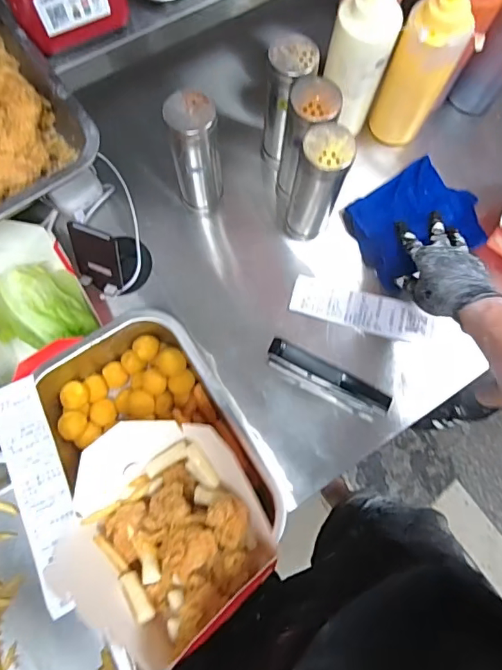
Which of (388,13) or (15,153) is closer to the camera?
(15,153)

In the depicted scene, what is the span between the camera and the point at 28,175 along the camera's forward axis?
42.3cm

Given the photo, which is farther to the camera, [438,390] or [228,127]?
[228,127]

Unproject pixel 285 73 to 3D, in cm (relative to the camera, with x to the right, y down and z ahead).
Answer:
(4.2, -32.0, 56.7)

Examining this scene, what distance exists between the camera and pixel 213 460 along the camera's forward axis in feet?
1.845

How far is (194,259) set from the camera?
1003mm

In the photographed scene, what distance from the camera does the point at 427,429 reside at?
4.681ft

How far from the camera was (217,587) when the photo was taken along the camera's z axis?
493mm

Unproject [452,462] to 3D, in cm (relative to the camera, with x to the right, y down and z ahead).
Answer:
(57.1, 35.2, 144.2)

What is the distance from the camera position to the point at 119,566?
53.2cm

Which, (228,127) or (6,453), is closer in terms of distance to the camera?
(6,453)

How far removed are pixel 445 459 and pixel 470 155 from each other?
0.915 meters

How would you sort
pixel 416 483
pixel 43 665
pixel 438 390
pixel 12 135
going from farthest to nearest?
1. pixel 416 483
2. pixel 438 390
3. pixel 43 665
4. pixel 12 135

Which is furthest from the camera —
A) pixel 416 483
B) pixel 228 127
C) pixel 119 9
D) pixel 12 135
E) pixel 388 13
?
pixel 416 483

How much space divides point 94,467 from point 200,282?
549 millimetres

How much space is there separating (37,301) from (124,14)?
355mm

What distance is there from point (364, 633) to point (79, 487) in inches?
12.36

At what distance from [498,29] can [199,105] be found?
0.431 metres

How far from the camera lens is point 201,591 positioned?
0.477 meters

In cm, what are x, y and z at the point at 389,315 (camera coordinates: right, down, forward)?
(19.6, -3.0, 69.8)

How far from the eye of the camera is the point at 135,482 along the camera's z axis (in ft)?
1.859

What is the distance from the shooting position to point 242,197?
0.953 m

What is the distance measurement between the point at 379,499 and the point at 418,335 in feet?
1.089
